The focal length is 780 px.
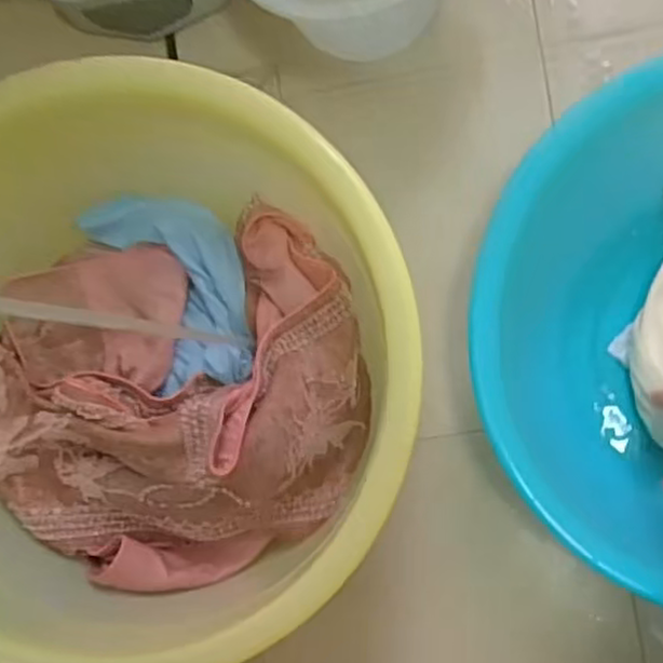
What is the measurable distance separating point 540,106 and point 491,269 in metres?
0.205

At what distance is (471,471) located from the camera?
614mm

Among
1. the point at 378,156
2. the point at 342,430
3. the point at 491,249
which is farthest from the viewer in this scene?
the point at 378,156

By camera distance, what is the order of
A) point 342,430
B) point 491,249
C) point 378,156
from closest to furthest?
point 491,249, point 342,430, point 378,156

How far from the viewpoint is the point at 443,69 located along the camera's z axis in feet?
2.255

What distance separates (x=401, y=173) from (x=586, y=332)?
21.6 centimetres

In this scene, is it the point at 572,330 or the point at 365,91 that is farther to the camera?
the point at 365,91

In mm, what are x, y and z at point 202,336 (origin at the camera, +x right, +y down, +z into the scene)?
(-92, 6, 604)

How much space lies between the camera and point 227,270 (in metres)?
0.615

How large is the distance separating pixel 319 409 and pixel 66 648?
0.244 meters

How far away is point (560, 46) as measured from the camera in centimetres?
65.8

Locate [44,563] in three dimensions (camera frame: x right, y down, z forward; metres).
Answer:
(-0.206, 0.171, 0.595)

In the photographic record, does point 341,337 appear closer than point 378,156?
Yes

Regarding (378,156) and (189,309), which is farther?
(378,156)

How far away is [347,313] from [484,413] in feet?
0.407

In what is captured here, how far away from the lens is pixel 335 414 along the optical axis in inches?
22.03

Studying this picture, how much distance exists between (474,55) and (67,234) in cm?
35.9

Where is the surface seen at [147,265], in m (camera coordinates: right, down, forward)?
(-0.145, -0.051, 0.677)

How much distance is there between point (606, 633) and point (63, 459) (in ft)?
1.416

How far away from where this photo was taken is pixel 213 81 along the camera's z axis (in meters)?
0.496

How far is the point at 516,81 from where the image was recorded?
2.167 ft

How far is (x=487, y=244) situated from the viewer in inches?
20.30

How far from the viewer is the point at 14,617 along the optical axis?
1.835 feet
